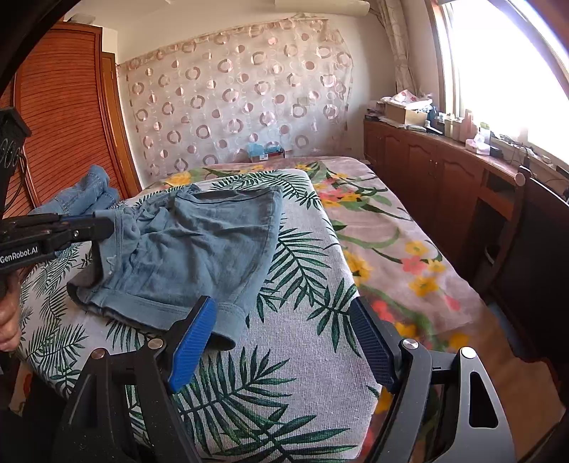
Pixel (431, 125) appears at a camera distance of 119.2 centimetres.
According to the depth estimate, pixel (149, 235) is 27.2 centimetres from the camera.
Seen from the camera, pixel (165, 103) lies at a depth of 160.3 centimetres.
